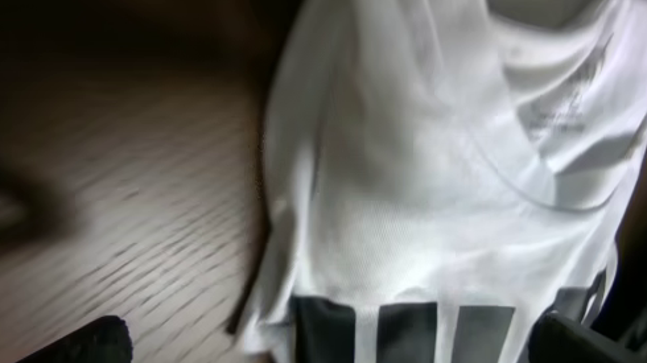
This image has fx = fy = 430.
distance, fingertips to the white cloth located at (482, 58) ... 8.4 centimeters.
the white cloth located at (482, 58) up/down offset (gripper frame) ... 5.2 centimeters up.
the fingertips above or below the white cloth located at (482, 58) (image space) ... Below.
